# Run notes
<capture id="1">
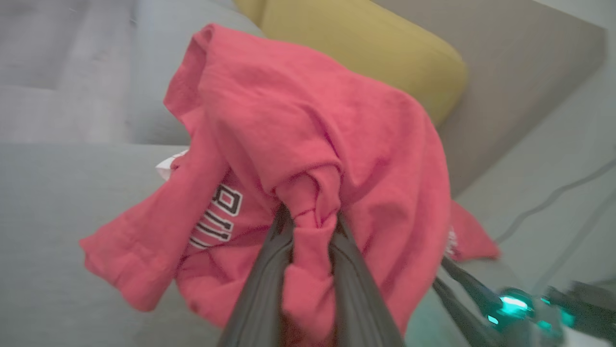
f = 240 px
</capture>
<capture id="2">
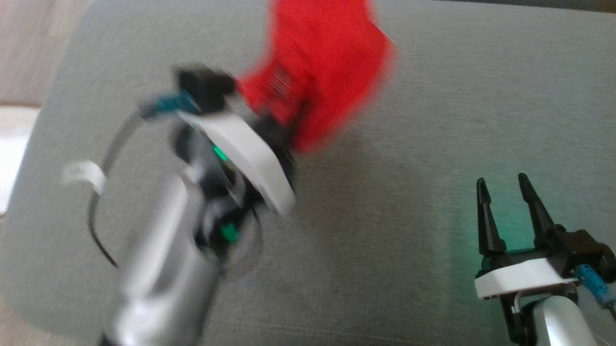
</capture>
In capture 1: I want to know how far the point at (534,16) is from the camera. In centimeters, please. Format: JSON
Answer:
{"value_cm": 66.1}
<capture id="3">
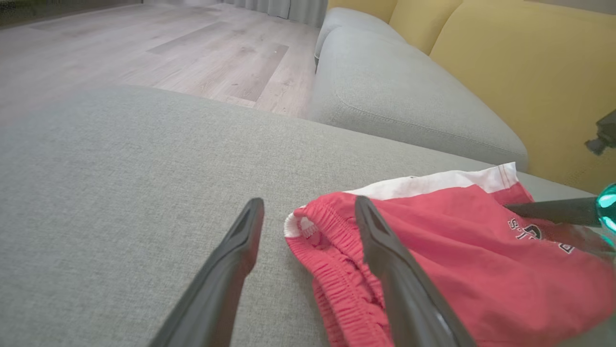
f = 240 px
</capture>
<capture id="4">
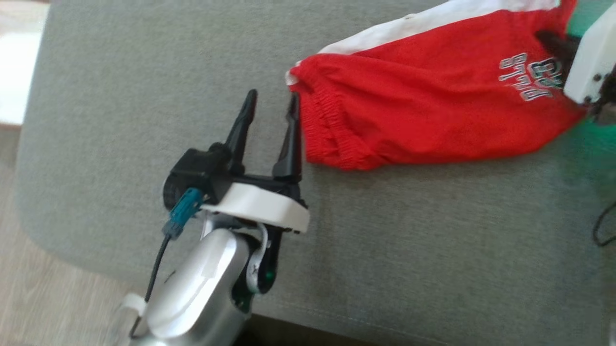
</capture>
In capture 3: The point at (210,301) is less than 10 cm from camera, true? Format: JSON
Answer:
{"value": true}
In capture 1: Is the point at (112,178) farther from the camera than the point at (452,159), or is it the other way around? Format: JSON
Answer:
{"value": "point at (452,159)"}
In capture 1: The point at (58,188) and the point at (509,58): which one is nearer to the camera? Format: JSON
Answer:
{"value": "point at (58,188)"}
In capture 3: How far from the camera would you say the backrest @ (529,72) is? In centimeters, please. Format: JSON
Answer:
{"value_cm": 68.9}
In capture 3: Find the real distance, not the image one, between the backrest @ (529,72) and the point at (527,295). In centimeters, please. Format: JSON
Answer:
{"value_cm": 87.2}
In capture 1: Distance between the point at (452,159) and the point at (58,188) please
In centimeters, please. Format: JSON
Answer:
{"value_cm": 105.0}
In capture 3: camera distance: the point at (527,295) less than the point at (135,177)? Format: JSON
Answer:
{"value": true}
